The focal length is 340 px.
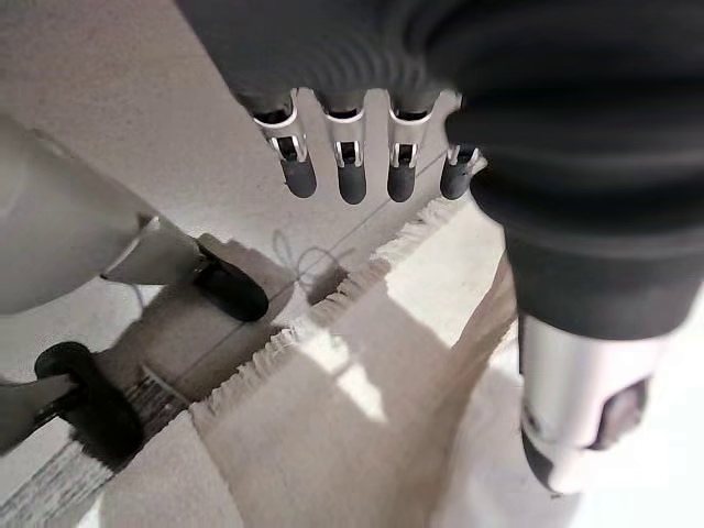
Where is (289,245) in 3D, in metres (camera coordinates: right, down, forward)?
(-0.127, -0.069, 0.625)

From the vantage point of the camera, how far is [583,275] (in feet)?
0.224

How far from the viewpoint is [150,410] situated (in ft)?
1.731

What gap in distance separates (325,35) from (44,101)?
0.907 meters

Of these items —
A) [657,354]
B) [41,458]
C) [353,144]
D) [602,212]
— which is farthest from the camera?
[41,458]

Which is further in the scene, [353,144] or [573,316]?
[353,144]

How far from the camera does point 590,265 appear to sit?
0.066 meters

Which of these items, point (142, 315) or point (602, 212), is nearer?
point (602, 212)

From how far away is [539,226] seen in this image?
0.204 feet

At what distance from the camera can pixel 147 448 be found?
0.316 m

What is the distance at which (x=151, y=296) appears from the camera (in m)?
0.589

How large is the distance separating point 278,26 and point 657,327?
9.7cm

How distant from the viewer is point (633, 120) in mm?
45

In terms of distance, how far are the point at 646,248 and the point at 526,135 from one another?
0.084ft

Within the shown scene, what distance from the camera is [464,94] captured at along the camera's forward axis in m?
0.060

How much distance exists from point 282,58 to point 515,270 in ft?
0.226

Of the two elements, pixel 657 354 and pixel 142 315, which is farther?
pixel 142 315

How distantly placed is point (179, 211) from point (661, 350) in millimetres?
691

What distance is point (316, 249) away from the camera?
0.624 m

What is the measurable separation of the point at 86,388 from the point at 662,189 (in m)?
0.655

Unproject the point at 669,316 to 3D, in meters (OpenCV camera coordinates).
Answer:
(0.066, 0.007, 0.074)

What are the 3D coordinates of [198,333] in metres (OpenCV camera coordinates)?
(-0.269, 0.084, 0.575)

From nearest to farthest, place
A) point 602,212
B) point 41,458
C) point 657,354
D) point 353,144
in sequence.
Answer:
point 602,212, point 657,354, point 353,144, point 41,458
